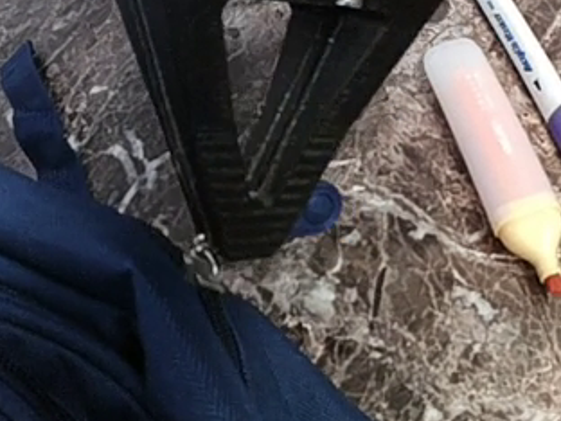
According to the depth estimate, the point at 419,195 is 20.8 cm from the camera.
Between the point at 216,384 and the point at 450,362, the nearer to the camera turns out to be the point at 216,384.
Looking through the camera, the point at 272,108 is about 14.1 cm away.
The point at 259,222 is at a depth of 13.9 cm.
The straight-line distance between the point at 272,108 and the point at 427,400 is 9.8 cm.
